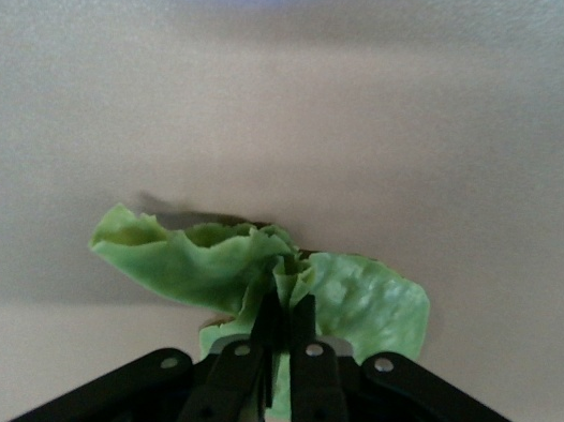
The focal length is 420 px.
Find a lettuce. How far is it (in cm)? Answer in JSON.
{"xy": [219, 267], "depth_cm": 14.1}
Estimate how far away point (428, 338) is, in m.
0.182
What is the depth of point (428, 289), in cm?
16.9
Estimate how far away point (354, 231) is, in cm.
15.3
